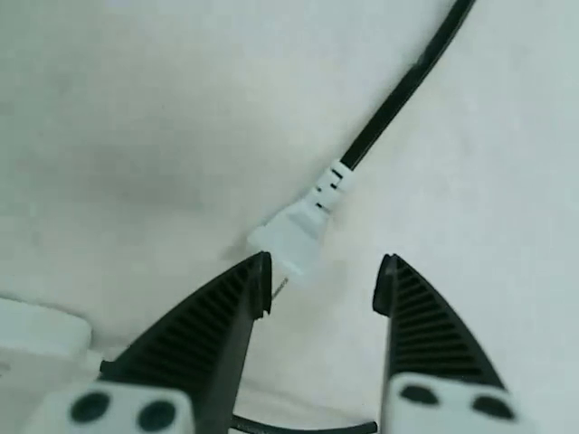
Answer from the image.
1. Camera distance of the white plug seen at (291, 237), in centimetres? Roughly is fine.
14 cm
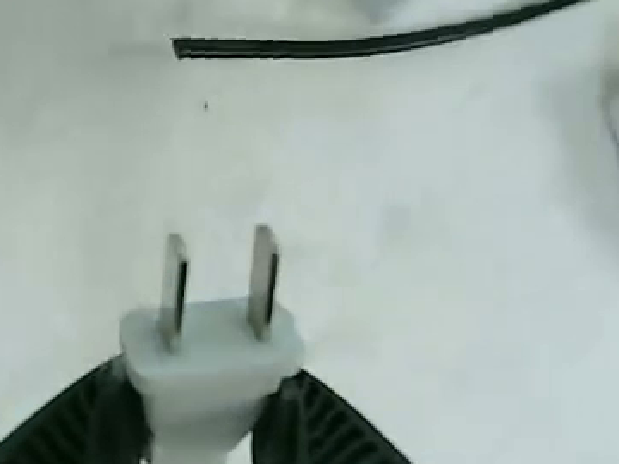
2. Camera distance of the white two-prong plug seen at (205, 344), in centimetres? Roughly is fine.
12 cm
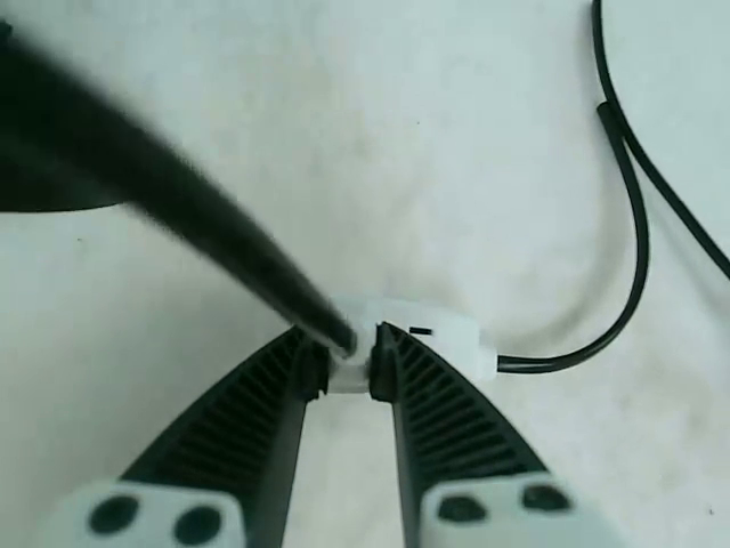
3. Camera distance of the surface at (645, 117), in centimetres? Roughly is fine.
19 cm
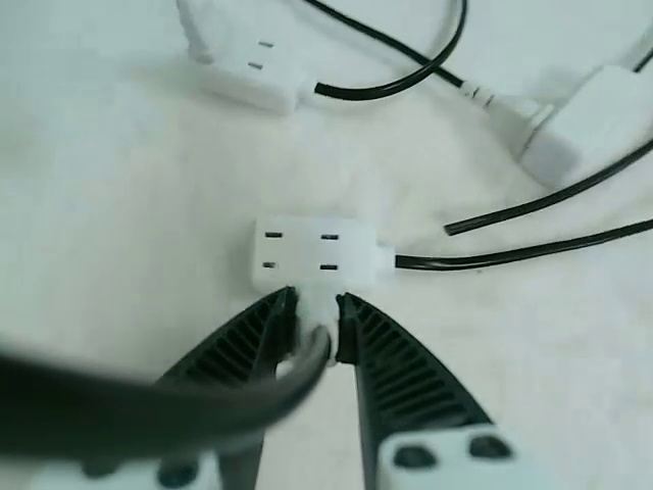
4. Camera distance of the white four-slot outlet block seen at (316, 250), in centimetres? Roughly is fine.
18 cm
